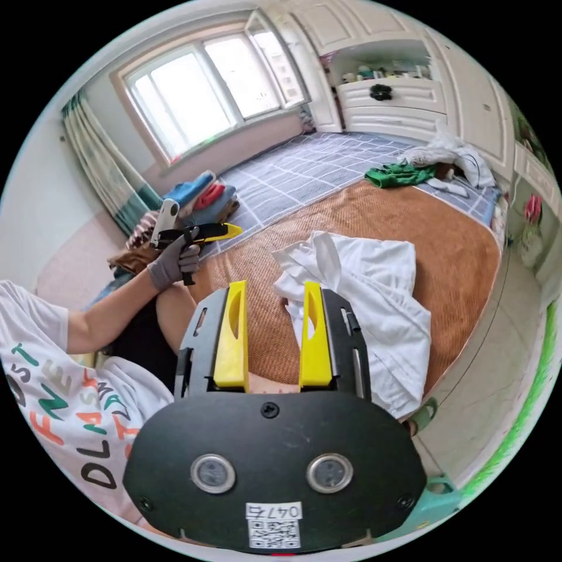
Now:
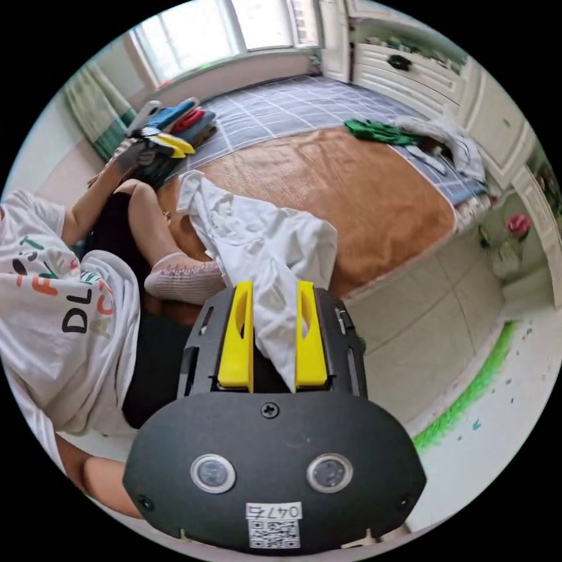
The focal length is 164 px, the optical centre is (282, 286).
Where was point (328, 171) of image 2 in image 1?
[377, 234]
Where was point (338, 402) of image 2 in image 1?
on the gripper
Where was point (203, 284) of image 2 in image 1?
hidden
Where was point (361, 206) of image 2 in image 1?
[425, 268]
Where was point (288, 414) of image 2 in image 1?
on the gripper
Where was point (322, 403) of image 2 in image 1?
on the gripper
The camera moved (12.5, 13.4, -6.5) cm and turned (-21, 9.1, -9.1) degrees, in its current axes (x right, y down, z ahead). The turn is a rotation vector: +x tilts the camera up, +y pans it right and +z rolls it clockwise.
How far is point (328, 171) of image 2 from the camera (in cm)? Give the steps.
Match in image 1: (377, 234)
Lens distortion: too large to triangulate
Depth by eye ≈ 56.2 cm
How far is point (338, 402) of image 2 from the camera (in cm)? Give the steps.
Match in image 1: it moves with the camera, so can't triangulate
Depth by eye ≈ 4.7 cm
